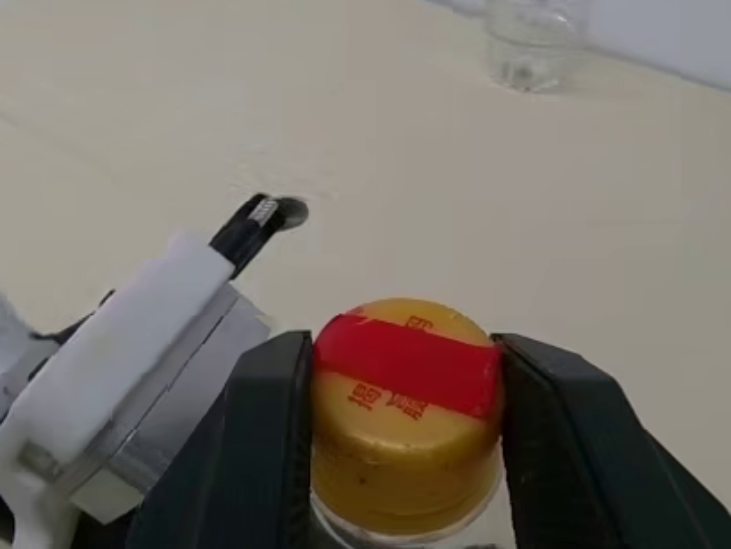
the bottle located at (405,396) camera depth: 9.0 centimetres
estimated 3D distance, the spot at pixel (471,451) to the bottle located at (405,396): 1.1 centimetres
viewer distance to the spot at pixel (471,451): 8.7 centimetres
